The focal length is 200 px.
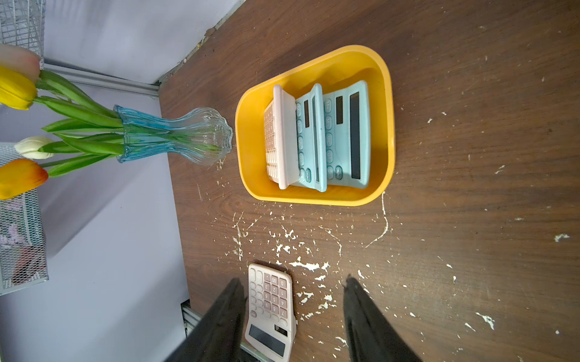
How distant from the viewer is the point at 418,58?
231 mm

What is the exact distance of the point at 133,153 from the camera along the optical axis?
32.0 cm

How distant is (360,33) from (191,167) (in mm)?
509

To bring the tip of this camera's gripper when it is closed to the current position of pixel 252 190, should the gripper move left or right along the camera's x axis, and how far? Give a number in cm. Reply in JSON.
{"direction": "left", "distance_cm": 6.2}

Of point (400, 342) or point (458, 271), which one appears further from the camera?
point (458, 271)

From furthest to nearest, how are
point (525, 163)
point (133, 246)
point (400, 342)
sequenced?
point (133, 246) > point (525, 163) > point (400, 342)

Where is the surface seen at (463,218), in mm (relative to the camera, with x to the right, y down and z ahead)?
(189, 43, 222)

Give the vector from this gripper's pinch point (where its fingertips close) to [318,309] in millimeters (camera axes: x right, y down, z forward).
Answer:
(48, 166, 260)

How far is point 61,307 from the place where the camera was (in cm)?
52.4

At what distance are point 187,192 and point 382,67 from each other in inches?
23.44

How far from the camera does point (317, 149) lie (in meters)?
0.25

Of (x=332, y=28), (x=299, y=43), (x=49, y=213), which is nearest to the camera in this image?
(x=332, y=28)

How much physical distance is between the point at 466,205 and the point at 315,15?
308 millimetres

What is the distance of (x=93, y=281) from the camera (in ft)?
1.87

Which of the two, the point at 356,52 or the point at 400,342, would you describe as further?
the point at 356,52

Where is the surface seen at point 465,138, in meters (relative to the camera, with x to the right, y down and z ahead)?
(0.184, -0.037, 0.214)

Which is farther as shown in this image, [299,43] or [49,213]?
[49,213]

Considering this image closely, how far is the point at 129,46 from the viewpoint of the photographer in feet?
1.67

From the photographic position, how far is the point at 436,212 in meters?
0.24

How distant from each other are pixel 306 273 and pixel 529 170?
12.21 inches

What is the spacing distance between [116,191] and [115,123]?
43.8 cm

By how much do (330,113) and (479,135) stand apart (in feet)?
0.52

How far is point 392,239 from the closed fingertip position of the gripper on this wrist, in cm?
22.1

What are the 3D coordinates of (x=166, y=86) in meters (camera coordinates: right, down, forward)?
(-0.379, -0.258, 0.619)

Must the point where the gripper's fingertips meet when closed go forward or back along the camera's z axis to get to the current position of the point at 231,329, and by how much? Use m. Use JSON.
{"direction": "back", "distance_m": 0.018}

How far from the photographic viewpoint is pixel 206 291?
606mm

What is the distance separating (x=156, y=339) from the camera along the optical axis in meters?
0.66
